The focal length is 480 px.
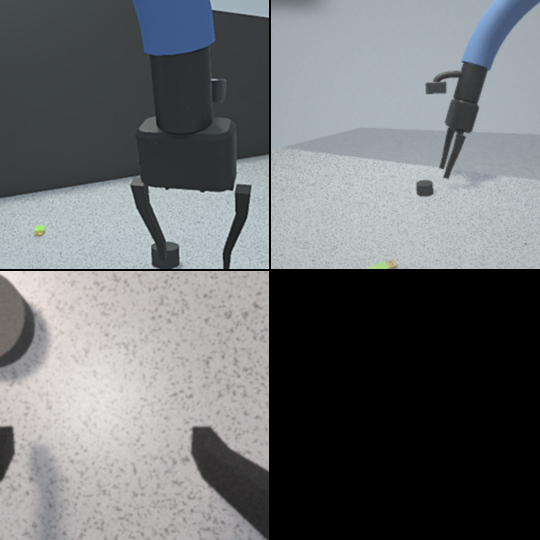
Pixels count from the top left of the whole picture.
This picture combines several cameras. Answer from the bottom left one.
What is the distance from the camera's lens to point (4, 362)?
18.1 cm

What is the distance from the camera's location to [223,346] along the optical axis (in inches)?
7.62

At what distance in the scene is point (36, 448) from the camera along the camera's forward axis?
19.0cm

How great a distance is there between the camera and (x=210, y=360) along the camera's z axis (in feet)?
0.634

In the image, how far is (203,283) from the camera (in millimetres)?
194

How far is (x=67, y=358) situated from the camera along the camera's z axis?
0.628 feet

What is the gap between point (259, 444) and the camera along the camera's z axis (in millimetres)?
193
